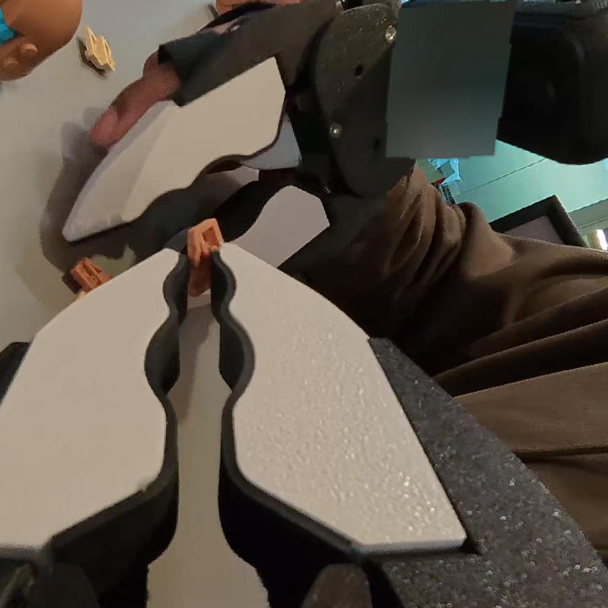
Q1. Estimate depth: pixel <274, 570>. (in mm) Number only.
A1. 74

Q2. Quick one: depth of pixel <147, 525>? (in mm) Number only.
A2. 69

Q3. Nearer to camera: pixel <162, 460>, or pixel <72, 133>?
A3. pixel <162, 460>

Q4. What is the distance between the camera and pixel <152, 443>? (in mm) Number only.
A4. 74

